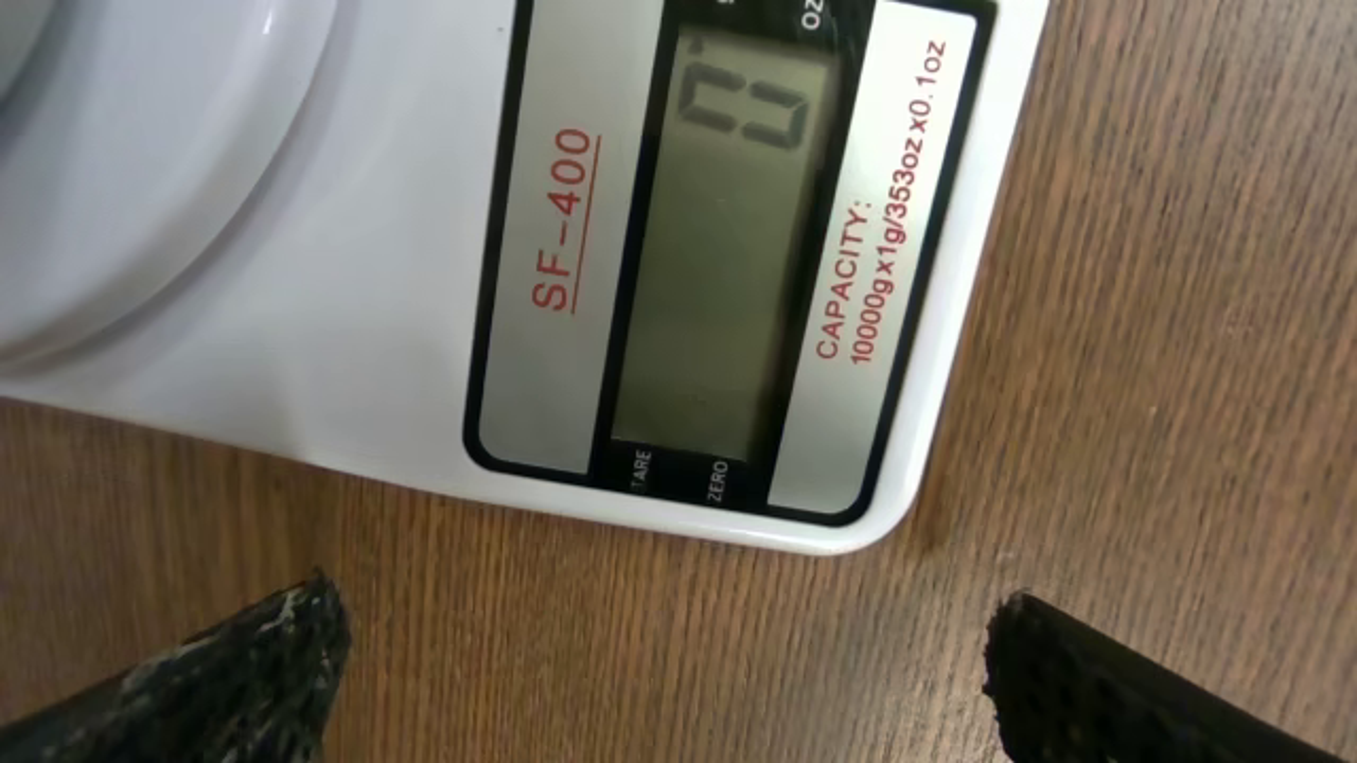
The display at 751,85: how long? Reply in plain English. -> That's around 5.2cm.
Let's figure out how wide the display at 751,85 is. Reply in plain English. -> Maybe 2.0cm.
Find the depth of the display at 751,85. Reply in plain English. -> 8.3cm, roughly.
